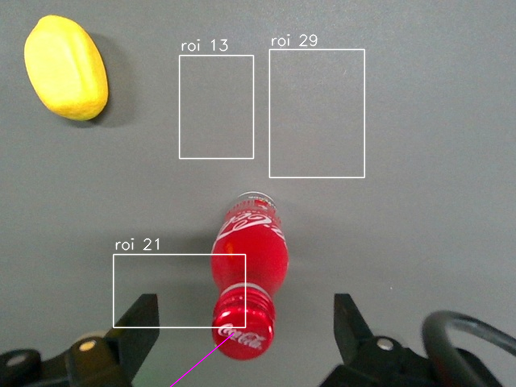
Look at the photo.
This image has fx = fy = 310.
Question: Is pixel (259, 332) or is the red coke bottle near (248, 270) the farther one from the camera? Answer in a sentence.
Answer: Of pixel (259, 332) and the red coke bottle near (248, 270), the camera is farther from the red coke bottle near (248, 270).

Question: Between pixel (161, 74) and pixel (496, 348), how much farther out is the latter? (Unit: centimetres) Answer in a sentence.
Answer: Relative to the camera, pixel (496, 348) is deeper than pixel (161, 74) by 6.3 cm.

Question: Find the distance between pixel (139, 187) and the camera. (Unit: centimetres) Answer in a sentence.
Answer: The distance from the camera to pixel (139, 187) is 29.9 cm.

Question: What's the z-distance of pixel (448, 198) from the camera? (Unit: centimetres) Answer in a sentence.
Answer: Pixel (448, 198) is at a depth of 30.8 cm.

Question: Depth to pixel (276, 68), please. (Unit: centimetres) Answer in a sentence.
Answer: In camera coordinates, pixel (276, 68) has a depth of 28.1 cm.

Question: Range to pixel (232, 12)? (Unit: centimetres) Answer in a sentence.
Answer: From the viewpoint of this photo, pixel (232, 12) is 27.1 cm away.

